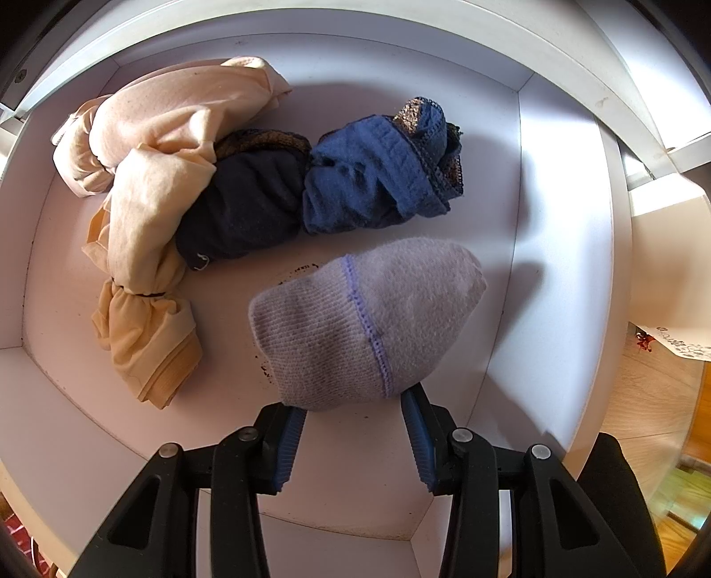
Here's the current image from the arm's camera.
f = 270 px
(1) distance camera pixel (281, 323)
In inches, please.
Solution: 3.4 inches
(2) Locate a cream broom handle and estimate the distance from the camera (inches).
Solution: I can't find the cream broom handle in this picture.
